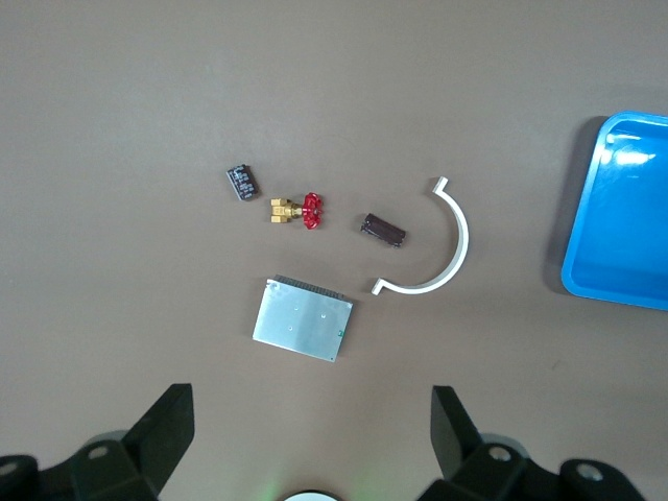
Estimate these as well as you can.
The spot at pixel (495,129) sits 58 centimeters from the camera.
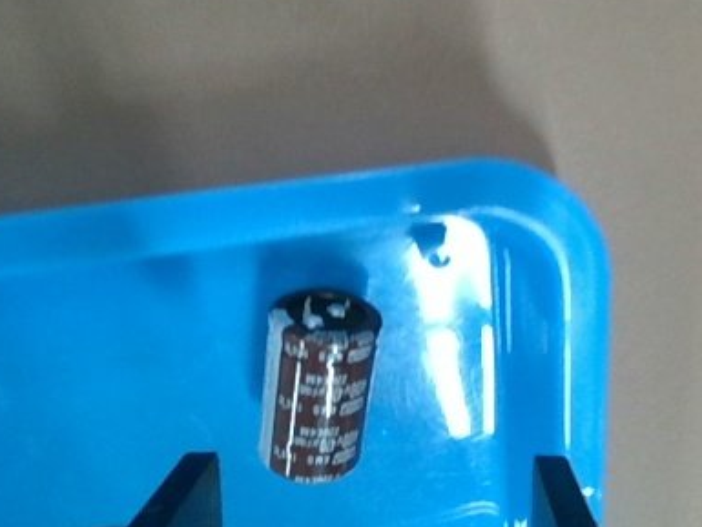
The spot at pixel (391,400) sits 22 centimeters from the camera.
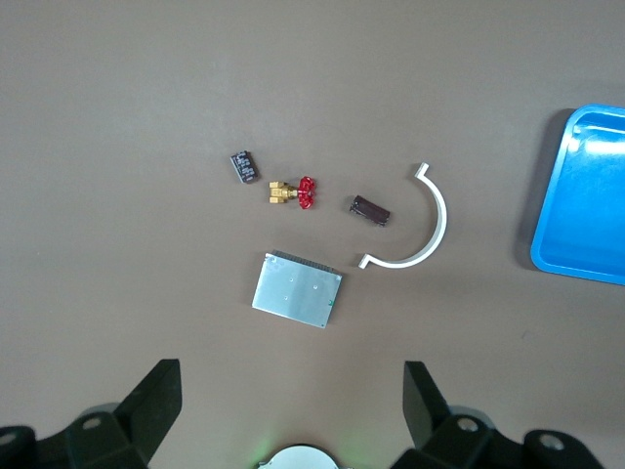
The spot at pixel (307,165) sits 63 centimeters from the camera.
